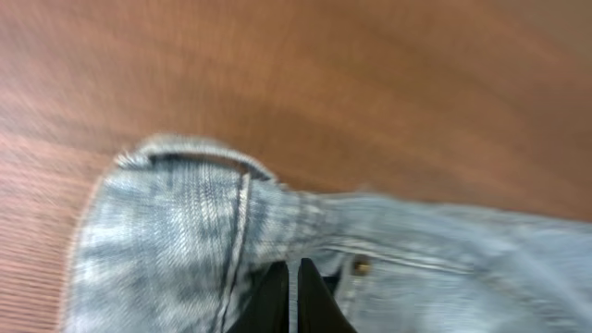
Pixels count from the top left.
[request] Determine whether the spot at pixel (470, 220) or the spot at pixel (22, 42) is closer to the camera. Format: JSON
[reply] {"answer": "spot at pixel (22, 42)"}
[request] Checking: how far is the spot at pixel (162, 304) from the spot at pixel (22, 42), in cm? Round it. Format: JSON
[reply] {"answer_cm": 15}
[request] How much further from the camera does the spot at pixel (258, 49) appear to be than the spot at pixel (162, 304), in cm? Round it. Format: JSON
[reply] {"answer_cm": 5}
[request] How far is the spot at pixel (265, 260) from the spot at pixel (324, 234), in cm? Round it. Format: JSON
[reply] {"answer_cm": 4}
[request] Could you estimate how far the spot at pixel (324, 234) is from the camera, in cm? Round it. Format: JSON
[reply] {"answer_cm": 18}
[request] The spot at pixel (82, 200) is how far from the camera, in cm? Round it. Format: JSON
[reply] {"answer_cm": 14}
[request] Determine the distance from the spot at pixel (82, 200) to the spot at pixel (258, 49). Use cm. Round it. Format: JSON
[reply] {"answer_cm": 13}
